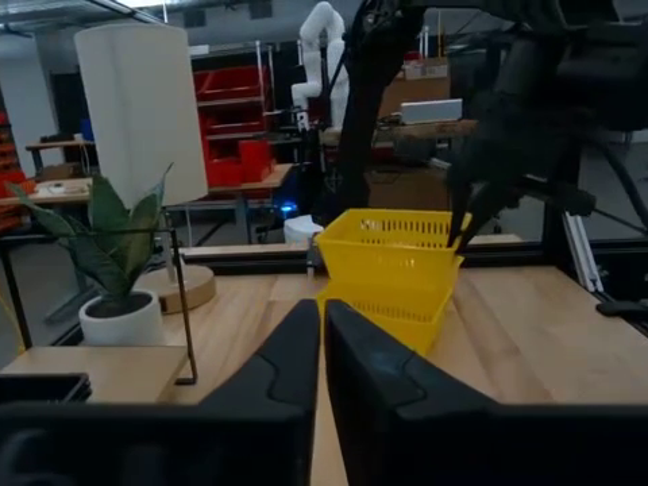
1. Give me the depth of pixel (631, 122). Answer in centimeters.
36.1cm
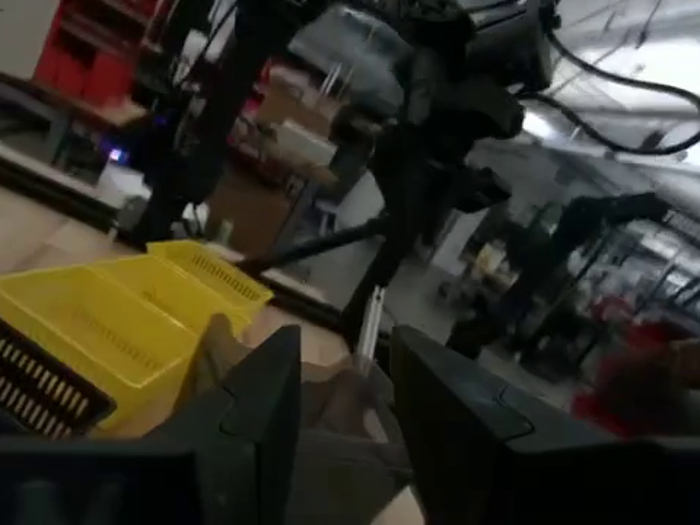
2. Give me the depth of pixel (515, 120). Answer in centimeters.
45.6cm
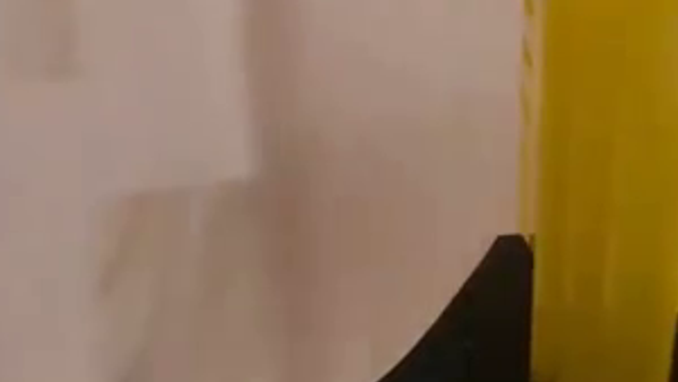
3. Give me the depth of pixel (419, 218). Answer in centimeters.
22.2cm
